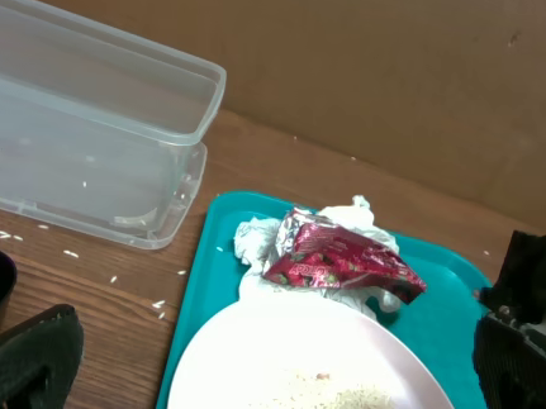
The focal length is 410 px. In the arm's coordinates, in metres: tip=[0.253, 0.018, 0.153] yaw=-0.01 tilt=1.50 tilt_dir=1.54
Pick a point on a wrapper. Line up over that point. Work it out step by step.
Wrapper: at (324, 257)
Where the gripper would land: below the picture
Error right in the picture ≈ 0.085 m
Error up in the picture ≈ 0.195 m
Picture right, in the arm's axes = (cos(yaw), sin(yaw)) = (cos(-0.01), sin(-0.01)) = (1.000, -0.010)
Picture up, in the arm's axes = (-sin(yaw), cos(yaw)) = (0.010, 1.000)
Move = error right * picture right + error up * picture up = 0.085 * (1.000, -0.010) + 0.195 * (0.010, 1.000) = (0.087, 0.194) m
Target = tip + move = (0.253, 0.018) + (0.087, 0.194) = (0.340, 0.212) m
Length of the move = sqrt(0.087^2 + 0.194^2) = 0.213 m
Lined up before moving (within 0.02 m)? 0.213 >= 0.02, so no
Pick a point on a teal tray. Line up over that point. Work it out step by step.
Teal tray: at (432, 326)
Where the gripper would land: below the picture
Error right in the picture ≈ 0.201 m
Error up in the picture ≈ 0.185 m
Picture right, in the arm's axes = (cos(yaw), sin(yaw)) = (cos(-0.01), sin(-0.01)) = (1.000, -0.010)
Picture up, in the arm's axes = (-sin(yaw), cos(yaw)) = (0.010, 1.000)
Move = error right * picture right + error up * picture up = 0.201 * (1.000, -0.010) + 0.185 * (0.010, 1.000) = (0.203, 0.183) m
Target = tip + move = (0.253, 0.018) + (0.203, 0.183) = (0.456, 0.201) m
Length of the move = sqrt(0.203^2 + 0.183^2) = 0.273 m
Lined up before moving (within 0.02 m)? 0.273 >= 0.02, so no
